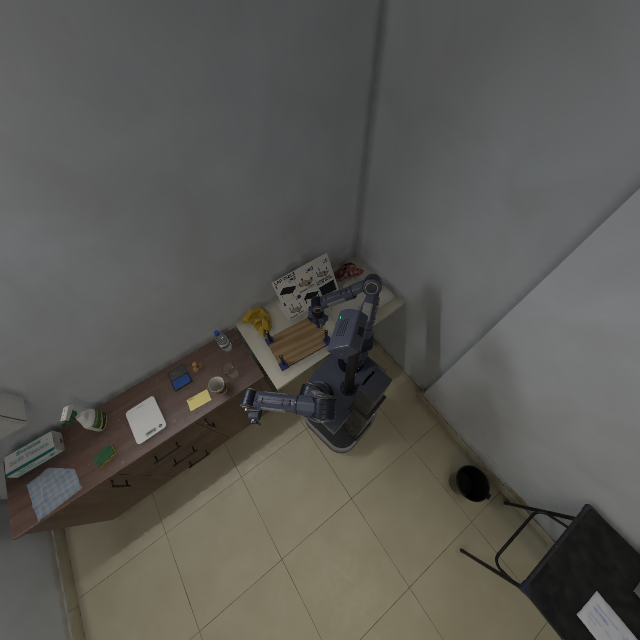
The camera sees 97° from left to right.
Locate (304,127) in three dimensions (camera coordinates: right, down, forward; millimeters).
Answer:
(-67, -827, 1211)

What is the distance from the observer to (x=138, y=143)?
0.915 metres

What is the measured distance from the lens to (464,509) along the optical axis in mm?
2029

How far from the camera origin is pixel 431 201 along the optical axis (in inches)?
52.54

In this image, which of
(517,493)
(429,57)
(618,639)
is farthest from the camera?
(517,493)

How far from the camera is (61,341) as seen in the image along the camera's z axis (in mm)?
1251

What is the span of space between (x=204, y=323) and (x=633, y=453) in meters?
2.083

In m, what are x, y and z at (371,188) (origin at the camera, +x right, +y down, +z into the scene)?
(0.299, -0.764, 1.637)

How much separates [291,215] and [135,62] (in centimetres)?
83.7

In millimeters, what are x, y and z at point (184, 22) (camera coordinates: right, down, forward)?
(-377, -828, 784)

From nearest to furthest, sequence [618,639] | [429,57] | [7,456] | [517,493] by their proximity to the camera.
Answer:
[429,57] < [618,639] < [7,456] < [517,493]

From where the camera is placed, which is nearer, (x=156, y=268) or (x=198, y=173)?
(x=198, y=173)

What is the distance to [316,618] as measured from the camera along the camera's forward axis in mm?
1767

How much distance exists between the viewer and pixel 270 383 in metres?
2.535

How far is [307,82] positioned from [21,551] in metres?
2.986

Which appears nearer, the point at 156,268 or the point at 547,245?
the point at 547,245

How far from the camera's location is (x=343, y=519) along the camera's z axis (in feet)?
6.622

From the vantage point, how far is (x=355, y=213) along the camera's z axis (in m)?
1.839

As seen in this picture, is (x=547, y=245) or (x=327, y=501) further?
(x=327, y=501)

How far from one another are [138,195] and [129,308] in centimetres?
56.4

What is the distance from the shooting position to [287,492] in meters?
2.111

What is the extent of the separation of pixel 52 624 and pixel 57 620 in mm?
37

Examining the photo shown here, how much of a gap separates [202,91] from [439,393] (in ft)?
7.108
